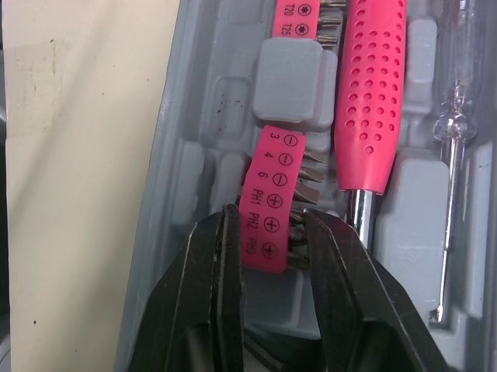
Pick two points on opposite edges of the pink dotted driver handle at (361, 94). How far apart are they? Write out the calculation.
Actual span: about 2.0 cm
Opposite edges: (338, 93), (401, 98)
Span in pixels = sqrt((401 - 338)^2 + (98 - 93)^2) = 63 px
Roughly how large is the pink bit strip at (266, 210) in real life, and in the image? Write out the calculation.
Actual span: about 4.7 cm
Opposite edges: (257, 269), (279, 128)
Span in pixels = sqrt((279 - 257)^2 + (269 - 128)^2) = 143 px
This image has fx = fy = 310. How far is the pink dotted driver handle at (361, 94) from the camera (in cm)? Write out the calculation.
Depth = focal length * actual span / span in pixels = 310 * 2.0 / 63 = 9.8 cm
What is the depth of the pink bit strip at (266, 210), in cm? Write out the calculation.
Depth = focal length * actual span / span in pixels = 310 * 4.7 / 143 = 10.2 cm
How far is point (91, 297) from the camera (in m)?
0.116
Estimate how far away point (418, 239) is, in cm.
9.3
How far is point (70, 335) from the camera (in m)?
0.115
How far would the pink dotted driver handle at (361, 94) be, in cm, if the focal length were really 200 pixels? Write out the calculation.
Depth = focal length * actual span / span in pixels = 200 * 2.0 / 63 = 6.3 cm
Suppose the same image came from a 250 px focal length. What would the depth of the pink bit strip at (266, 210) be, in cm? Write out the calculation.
Depth = focal length * actual span / span in pixels = 250 * 4.7 / 143 = 8.2 cm
